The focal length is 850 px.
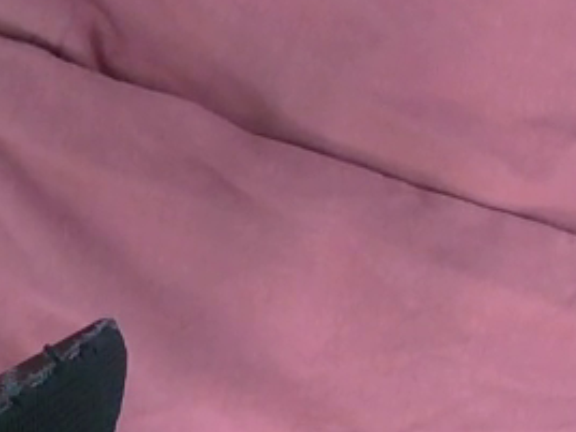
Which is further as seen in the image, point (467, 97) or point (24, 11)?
point (467, 97)

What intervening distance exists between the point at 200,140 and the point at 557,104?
108 millimetres

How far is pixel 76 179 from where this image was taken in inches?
9.25

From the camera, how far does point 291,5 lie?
0.236 metres

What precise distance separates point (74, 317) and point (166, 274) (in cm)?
2.7

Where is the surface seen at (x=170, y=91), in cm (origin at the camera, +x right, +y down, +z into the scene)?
(-3.1, -3.3, 23.5)

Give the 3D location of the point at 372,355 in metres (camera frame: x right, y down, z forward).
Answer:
(0.026, 0.043, 0.255)

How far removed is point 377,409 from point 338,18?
118mm

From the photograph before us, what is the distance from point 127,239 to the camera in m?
0.239

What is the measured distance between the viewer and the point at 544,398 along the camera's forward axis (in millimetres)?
267

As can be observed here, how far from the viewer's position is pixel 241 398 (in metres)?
0.251

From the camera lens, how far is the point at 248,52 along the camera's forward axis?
0.236 m

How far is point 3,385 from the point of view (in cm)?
11.7

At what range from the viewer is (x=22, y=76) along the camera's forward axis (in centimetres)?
22.9

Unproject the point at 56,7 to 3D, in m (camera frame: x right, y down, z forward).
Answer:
(-0.059, -0.053, 0.228)

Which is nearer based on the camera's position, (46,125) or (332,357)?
(46,125)

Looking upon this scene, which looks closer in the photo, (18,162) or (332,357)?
(18,162)

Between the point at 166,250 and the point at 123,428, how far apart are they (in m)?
0.053

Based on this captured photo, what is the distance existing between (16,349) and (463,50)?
15.1cm

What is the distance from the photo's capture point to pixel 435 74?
0.803 feet

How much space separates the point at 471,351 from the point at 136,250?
10.6cm
